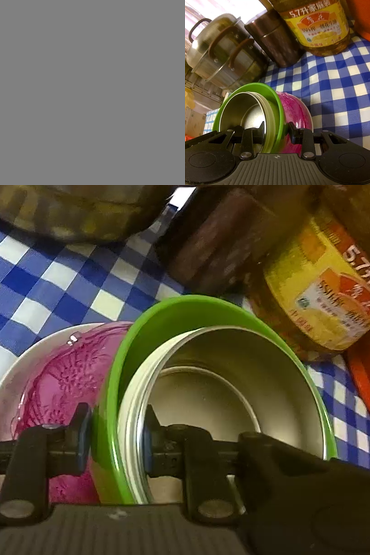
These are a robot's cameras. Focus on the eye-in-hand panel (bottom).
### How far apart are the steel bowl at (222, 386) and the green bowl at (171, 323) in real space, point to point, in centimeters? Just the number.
5.4

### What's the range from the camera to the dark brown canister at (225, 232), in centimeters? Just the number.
34.0

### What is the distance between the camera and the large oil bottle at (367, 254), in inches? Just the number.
11.6

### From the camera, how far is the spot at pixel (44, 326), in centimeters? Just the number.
26.4

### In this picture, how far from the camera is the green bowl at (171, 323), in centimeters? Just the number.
16.9

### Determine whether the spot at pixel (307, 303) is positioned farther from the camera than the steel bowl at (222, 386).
Yes

